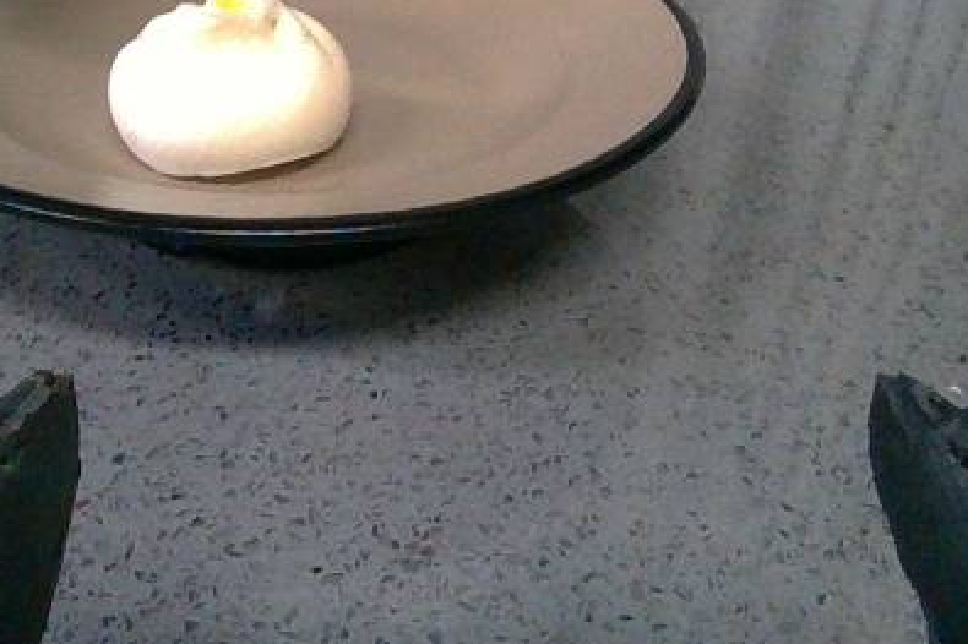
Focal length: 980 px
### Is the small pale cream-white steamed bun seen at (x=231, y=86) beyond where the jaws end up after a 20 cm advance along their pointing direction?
No

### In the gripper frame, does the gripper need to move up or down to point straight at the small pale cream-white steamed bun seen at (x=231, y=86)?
Down

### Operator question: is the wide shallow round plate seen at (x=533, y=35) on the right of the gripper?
Yes

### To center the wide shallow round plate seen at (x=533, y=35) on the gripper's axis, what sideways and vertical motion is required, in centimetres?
3.9 cm to the right and 3.8 cm down

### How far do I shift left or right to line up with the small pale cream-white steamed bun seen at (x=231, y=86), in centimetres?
4.0 cm to the left

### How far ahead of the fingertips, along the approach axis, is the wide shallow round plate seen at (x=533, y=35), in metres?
0.199 m

